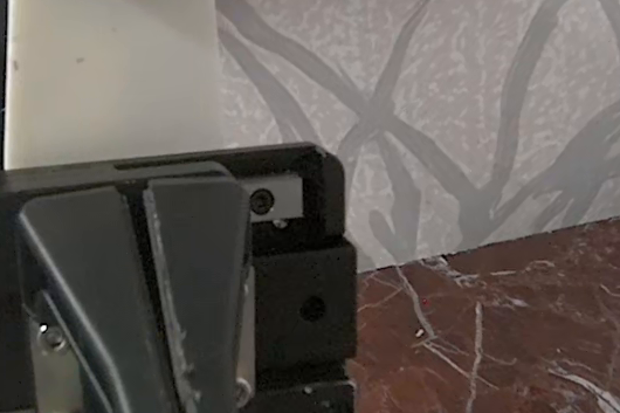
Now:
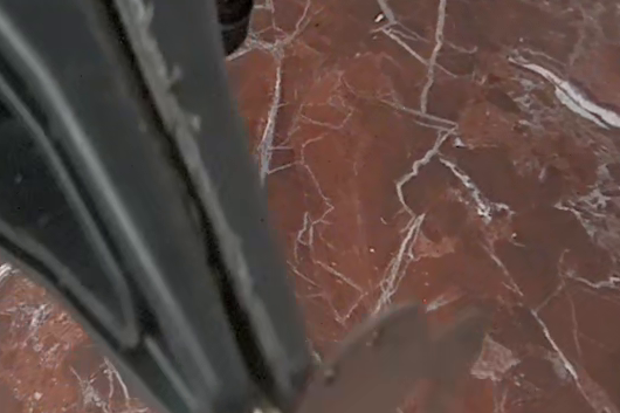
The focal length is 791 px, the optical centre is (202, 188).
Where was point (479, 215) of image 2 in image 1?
out of view
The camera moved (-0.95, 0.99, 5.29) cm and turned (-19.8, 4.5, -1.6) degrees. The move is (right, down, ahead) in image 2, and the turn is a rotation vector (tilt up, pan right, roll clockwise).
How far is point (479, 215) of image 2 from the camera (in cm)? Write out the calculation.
Same point in image 1: out of view, so can't triangulate
Estimated depth ≈ 48.8 cm
